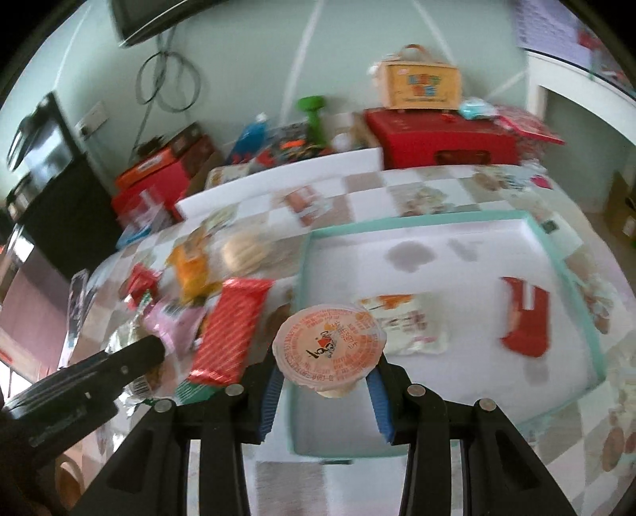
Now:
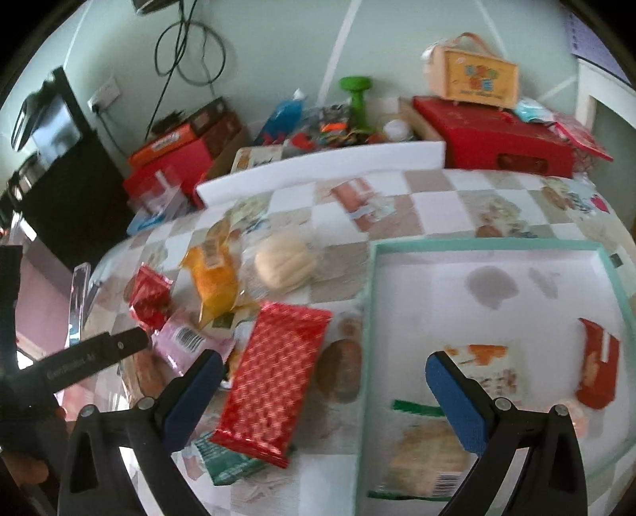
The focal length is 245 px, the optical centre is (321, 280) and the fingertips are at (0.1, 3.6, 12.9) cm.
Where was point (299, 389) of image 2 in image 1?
[248, 332]
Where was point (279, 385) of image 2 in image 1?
[234, 331]
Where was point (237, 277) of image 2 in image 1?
[208, 265]
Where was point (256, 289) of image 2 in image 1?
[221, 272]
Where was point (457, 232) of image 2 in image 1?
[382, 218]
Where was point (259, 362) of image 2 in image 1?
[221, 318]
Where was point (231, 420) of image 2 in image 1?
[201, 361]
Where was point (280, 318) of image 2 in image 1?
[237, 288]
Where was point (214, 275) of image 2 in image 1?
[192, 265]
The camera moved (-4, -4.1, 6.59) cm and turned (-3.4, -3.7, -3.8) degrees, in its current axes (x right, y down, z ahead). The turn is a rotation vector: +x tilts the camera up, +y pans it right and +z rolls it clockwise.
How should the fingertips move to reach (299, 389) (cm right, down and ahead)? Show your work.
Same point in image 1: (248, 332)
Lens distortion: small
Corrected for the turn = (248, 332) rotated by (3.4, 3.7, 3.8) degrees = (263, 312)
Disparity in y = 312 - 389 = -77 px
Pixels from centre = 312 - 280 = 32 px
Depth = (focal length * move down - pixels from centre * move ahead) / disparity = (245 * (-4.1) - 32 * 6.59) / (-77) = (-1004.5 - 210.88) / (-77) = -1215.38 / (-77) = 15.8 cm
Right of the camera ≈ -1.6 cm
Down from the camera ≈ 7.6 cm
Offset = (right, down, depth) - fingertips = (-1.6, 7.6, 15.8) - (0.1, 3.6, 12.9) = (-1.7, 4.0, 2.9) cm
Between the fingers? no
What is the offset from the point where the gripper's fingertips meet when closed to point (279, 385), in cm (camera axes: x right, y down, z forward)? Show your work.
Same point in image 1: (234, 331)
Lens distortion: small
Corrected for the turn = (234, 331) rotated by (3.4, 3.7, 3.8) degrees = (250, 310)
Disparity in y = 310 - 385 = -75 px
Pixels from centre = 310 - 280 = 30 px
Depth = (focal length * move down - pixels from centre * move ahead) / disparity = (245 * (-4.1) - 30 * 6.59) / (-75) = (-1004.5 - 197.7) / (-75) = -1202.2 / (-75) = 16.0 cm
Right of the camera ≈ -3.0 cm
Down from the camera ≈ 7.4 cm
Offset = (right, down, depth) - fingertips = (-3.0, 7.4, 16.0) - (0.1, 3.6, 12.9) = (-3.1, 3.8, 3.1) cm
Between the fingers? no
